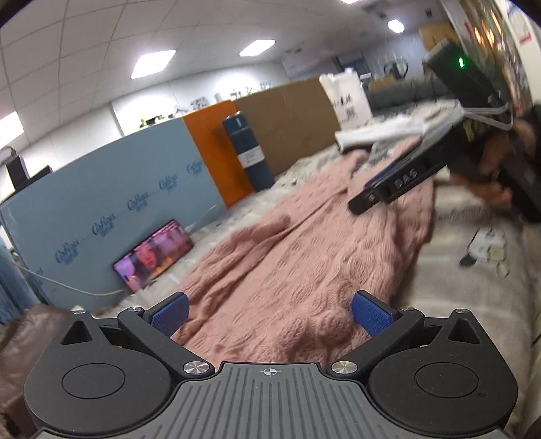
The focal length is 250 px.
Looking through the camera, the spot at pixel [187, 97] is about 3.855 m away.
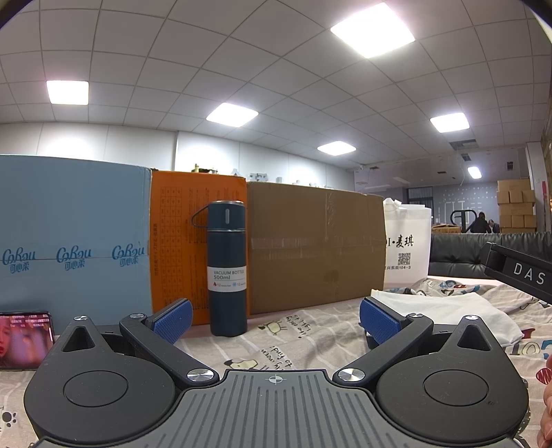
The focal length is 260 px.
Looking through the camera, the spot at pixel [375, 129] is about 3.670 m away.
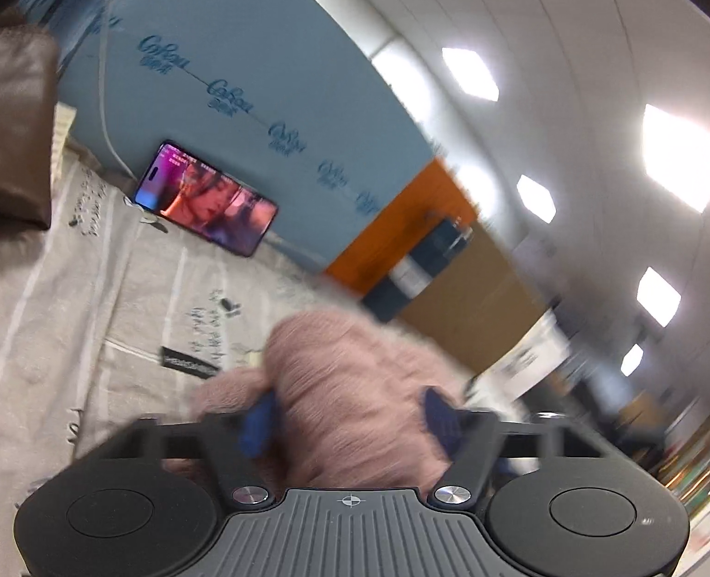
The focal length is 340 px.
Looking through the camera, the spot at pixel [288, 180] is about 0.376 m away.
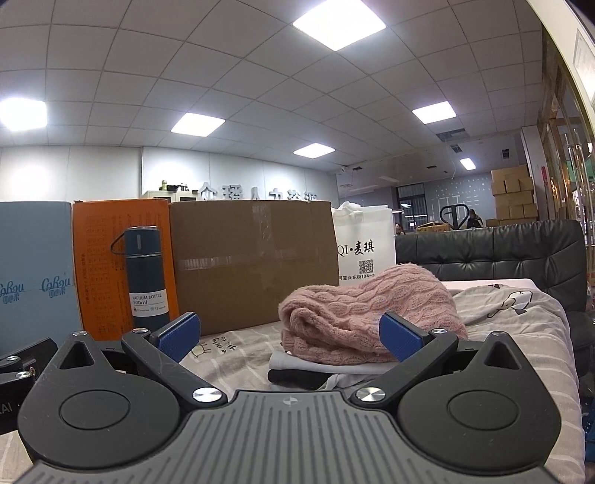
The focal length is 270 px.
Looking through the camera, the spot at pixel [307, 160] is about 5.218 m away.
